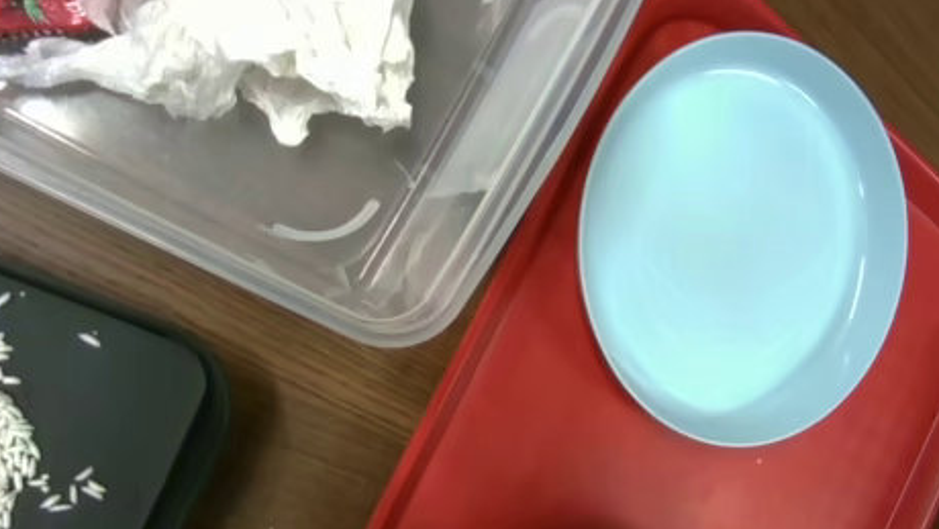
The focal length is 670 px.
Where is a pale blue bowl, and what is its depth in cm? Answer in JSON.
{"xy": [746, 207], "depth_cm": 31.7}
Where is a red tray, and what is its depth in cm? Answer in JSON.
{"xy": [568, 519], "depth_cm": 30.2}
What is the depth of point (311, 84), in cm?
21.5
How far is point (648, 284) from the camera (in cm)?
30.1
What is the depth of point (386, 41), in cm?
21.7
